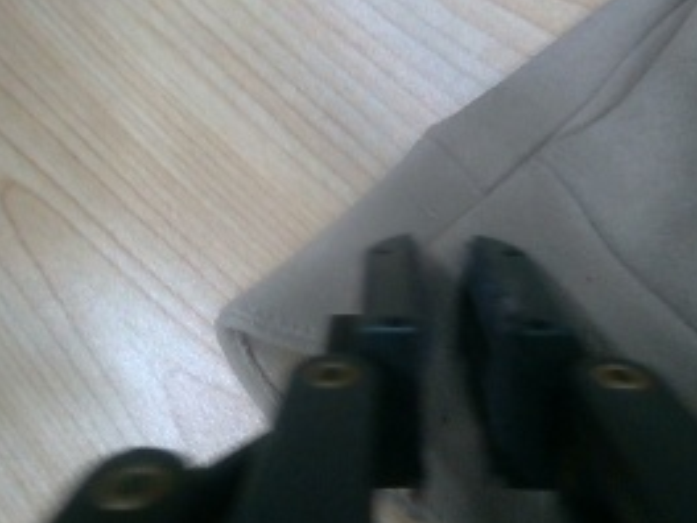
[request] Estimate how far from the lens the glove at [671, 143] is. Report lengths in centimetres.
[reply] 10.0 cm
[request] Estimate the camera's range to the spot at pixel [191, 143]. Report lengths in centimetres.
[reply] 13.2 cm
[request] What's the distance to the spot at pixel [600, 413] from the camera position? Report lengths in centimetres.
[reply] 6.1 cm
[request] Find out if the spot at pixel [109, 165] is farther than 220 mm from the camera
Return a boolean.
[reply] false
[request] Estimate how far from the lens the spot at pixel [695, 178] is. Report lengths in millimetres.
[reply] 97 mm
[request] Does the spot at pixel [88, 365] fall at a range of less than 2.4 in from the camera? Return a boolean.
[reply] false
